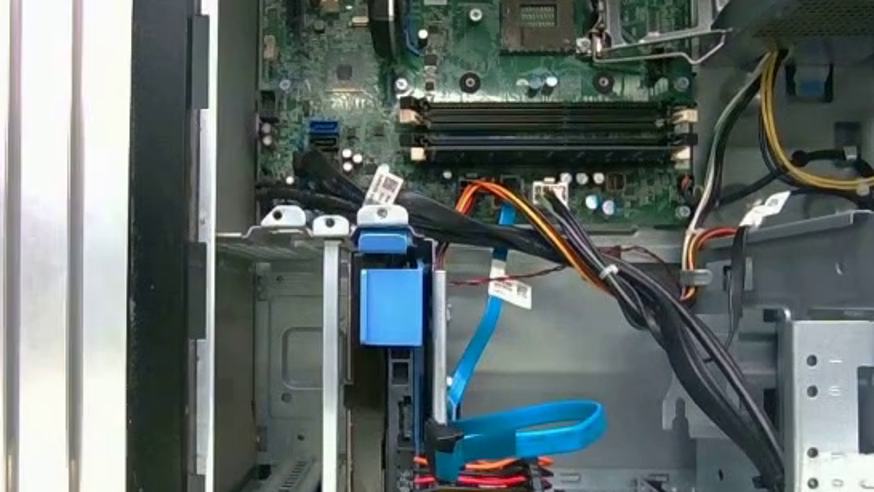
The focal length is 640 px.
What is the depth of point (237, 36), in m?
0.314
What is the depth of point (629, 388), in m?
0.369
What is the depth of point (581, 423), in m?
0.193
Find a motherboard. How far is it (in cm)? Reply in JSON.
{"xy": [516, 52], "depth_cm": 35.7}
